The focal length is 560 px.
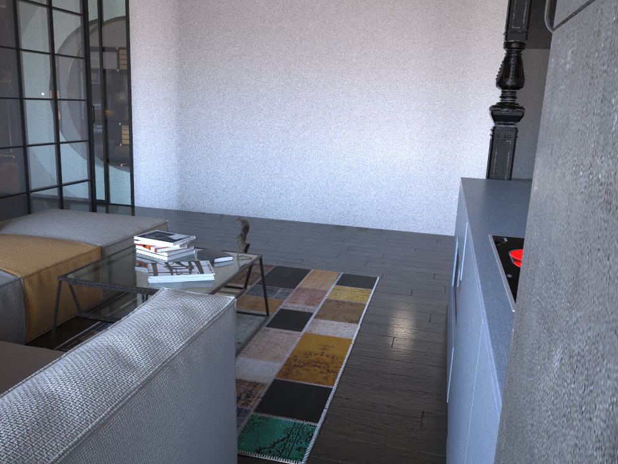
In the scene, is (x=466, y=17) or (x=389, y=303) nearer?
(x=389, y=303)

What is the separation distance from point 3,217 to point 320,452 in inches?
137

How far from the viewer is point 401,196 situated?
577 centimetres

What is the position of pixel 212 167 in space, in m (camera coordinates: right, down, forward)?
(-1.07, -0.71, 6.20)

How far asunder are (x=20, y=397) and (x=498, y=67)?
5171 mm

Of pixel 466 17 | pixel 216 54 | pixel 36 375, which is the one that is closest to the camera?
pixel 36 375

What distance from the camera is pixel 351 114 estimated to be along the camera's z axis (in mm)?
5724

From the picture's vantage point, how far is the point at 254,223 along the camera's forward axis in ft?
19.3

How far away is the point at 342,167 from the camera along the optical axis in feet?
19.2

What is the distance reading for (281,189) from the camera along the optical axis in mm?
6065

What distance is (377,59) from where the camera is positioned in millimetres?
5552

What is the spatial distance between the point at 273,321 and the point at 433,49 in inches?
135

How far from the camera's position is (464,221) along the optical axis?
8.14ft

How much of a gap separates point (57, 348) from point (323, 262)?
229cm

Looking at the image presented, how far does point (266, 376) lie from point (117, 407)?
150cm

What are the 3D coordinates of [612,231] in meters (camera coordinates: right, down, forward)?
(0.18, 0.00, 0.34)

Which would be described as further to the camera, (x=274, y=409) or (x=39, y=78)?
(x=39, y=78)

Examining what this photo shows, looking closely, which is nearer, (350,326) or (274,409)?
(274,409)

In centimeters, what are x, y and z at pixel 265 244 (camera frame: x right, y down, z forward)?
(-40, 11, 505)

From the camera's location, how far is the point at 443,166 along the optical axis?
561cm

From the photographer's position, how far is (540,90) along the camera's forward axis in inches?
418

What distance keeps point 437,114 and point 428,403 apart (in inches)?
145

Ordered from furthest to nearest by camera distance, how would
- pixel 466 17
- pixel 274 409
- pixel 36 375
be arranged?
pixel 466 17
pixel 274 409
pixel 36 375
